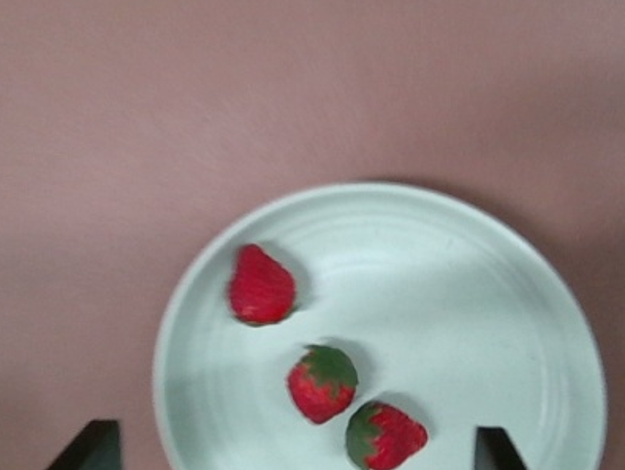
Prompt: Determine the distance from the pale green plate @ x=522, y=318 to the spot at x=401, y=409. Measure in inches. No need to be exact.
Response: roughly 3 inches

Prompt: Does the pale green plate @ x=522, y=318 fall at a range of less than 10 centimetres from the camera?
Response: no

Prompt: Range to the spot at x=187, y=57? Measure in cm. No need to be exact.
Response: roughly 29 centimetres

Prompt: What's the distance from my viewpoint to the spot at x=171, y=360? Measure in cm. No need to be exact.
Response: roughly 29 centimetres

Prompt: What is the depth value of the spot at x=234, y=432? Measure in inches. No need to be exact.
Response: roughly 12 inches

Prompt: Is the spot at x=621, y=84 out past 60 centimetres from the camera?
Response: no

